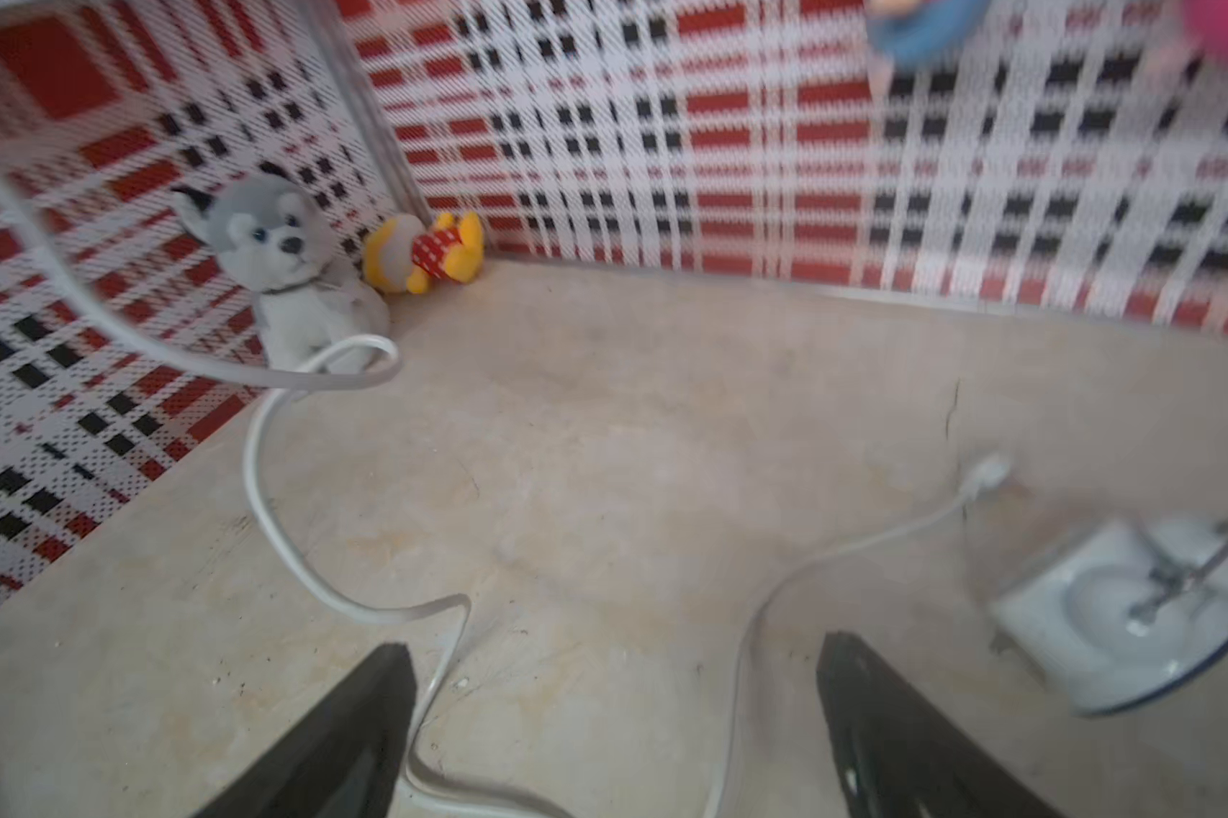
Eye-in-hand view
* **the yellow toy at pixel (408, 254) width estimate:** 9.9 cm
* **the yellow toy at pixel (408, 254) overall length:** 17.4 cm
